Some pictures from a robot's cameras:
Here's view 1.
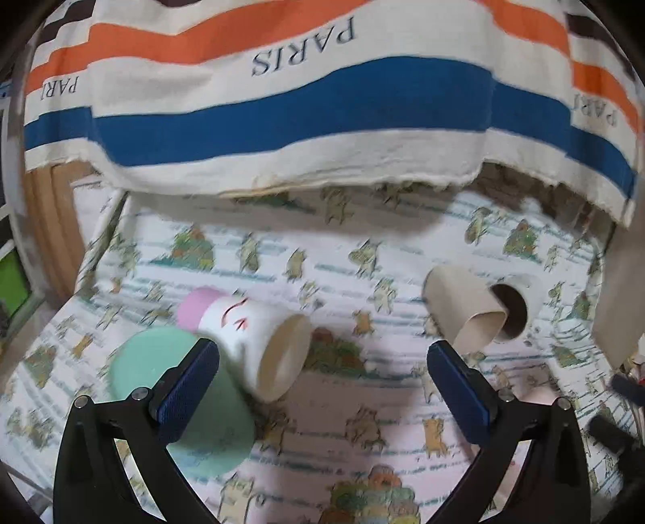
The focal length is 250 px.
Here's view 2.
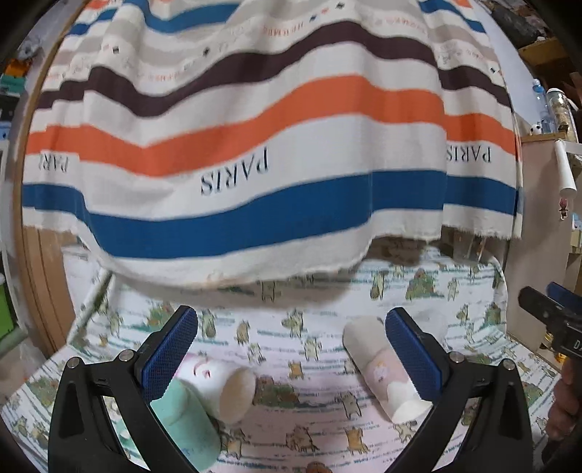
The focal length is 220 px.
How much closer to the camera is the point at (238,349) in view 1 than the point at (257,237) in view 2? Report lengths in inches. 4.2 in
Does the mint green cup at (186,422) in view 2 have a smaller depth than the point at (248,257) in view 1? yes
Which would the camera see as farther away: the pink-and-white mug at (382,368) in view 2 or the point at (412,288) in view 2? the point at (412,288) in view 2
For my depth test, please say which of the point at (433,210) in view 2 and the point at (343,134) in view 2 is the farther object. the point at (433,210) in view 2
